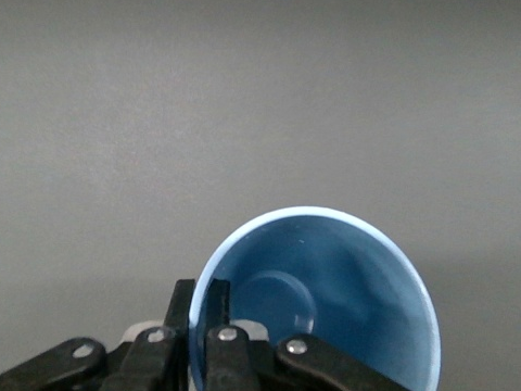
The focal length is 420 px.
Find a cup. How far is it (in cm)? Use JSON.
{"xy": [312, 270], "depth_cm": 20.3}
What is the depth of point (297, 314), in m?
0.216
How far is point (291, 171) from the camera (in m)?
0.340
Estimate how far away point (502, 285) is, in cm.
33.0
